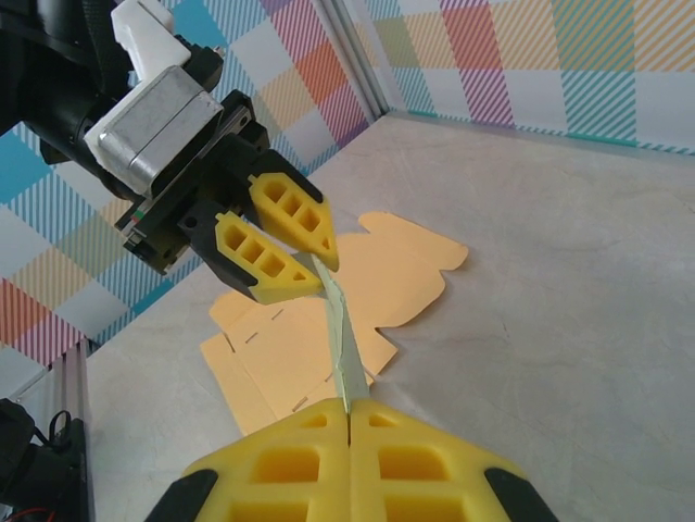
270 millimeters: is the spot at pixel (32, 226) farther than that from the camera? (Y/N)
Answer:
Y.
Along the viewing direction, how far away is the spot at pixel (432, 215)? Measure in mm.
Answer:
561 millimeters.
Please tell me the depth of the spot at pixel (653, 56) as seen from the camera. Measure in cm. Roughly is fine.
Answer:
42 centimeters.
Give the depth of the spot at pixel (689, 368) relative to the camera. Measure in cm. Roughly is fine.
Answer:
31 centimeters.
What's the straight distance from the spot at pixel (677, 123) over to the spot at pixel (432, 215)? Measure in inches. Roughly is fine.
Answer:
11 inches.
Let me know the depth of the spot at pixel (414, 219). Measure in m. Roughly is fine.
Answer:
0.58 meters.
